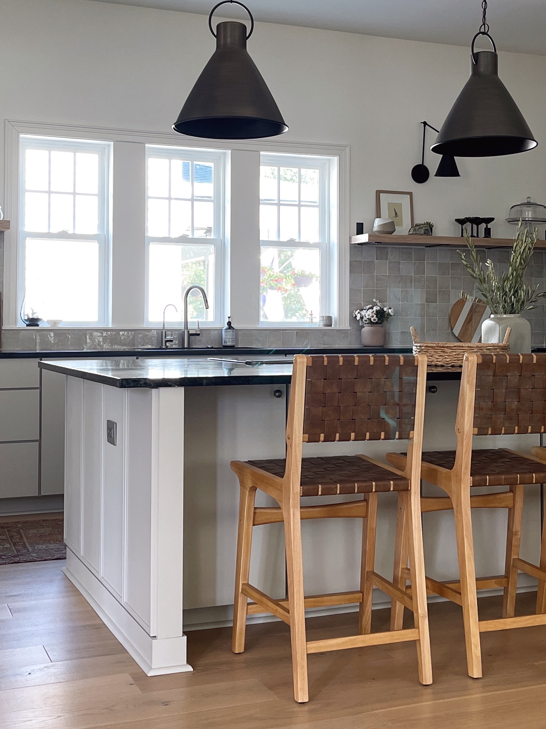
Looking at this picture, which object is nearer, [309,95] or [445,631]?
[445,631]

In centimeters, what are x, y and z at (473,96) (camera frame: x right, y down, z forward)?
(76, -102, 378)

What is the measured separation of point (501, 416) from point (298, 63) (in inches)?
165

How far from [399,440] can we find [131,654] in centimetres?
112

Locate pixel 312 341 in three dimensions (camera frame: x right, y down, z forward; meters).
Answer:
(0.26, -0.16, 6.72)

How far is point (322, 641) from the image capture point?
9.63 ft

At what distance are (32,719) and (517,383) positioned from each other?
5.40 feet

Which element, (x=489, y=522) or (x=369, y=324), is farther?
(x=369, y=324)

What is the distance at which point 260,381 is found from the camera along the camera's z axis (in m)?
3.11

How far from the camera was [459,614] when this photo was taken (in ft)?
12.0

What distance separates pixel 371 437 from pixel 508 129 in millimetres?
1452

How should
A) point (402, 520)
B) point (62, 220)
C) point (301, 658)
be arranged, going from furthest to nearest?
point (62, 220)
point (402, 520)
point (301, 658)

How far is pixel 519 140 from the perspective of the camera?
3.85 metres

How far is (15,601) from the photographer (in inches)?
151

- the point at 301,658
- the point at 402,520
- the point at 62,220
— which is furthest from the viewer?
the point at 62,220

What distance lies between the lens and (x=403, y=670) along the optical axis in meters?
3.08

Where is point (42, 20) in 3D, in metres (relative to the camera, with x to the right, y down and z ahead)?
(-1.38, -2.07, 6.02)

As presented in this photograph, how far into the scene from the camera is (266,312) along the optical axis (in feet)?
22.1

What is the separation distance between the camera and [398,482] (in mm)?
3030

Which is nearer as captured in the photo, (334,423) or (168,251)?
(334,423)

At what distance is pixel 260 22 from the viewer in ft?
21.3

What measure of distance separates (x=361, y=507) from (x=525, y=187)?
4619mm

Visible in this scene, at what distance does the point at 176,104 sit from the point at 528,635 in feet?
13.6
